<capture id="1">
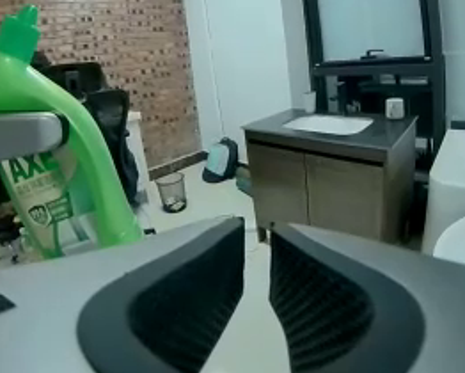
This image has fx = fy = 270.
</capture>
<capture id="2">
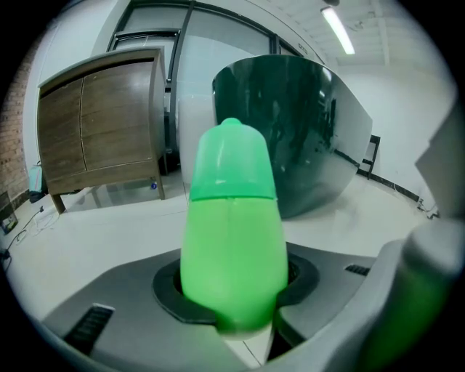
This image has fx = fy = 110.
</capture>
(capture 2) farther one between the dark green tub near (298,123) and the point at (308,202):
point at (308,202)
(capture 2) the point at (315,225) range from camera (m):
0.37
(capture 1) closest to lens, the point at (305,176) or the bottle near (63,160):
bottle near (63,160)
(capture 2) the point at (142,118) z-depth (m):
0.33
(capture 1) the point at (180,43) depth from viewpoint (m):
2.48
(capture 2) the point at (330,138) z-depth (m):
0.25
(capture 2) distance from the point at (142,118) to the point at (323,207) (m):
0.96
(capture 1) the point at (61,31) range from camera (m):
1.78
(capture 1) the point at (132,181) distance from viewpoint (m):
1.47
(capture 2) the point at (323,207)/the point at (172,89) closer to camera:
point at (323,207)
